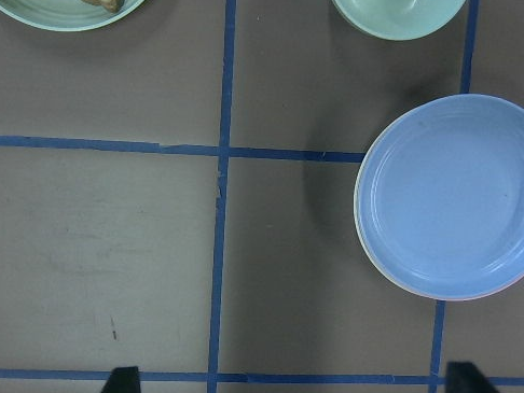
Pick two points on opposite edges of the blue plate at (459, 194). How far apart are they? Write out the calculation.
Real size ≈ 20.5 cm
Opposite edges: (459, 95), (459, 299)
Size in pixels = 299 - 95 = 204 px
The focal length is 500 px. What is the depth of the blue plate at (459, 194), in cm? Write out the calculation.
Distance = focal length · real size / size in pixels = 500 · 20.5 / 204 = 50.2 cm
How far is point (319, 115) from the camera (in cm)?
50.9
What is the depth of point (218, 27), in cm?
49.2
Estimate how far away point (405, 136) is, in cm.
49.4
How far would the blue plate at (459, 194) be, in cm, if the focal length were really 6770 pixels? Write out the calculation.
Distance = focal length · real size / size in pixels = 6770 · 20.5 / 204 = 680.3 cm
